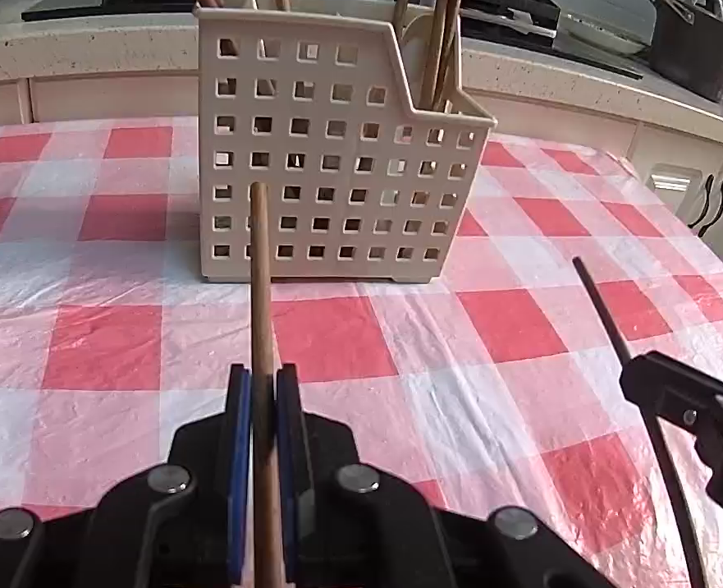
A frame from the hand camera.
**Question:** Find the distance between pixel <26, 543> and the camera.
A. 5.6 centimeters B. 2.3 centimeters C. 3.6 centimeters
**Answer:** A

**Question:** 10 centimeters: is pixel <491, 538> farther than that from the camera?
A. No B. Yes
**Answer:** A

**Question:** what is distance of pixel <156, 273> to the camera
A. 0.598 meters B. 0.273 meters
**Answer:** B

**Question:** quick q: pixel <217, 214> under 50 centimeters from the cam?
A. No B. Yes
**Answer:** B

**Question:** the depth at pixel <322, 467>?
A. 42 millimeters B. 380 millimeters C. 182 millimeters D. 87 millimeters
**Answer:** D

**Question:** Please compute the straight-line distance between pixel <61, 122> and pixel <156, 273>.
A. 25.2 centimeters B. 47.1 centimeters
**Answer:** A

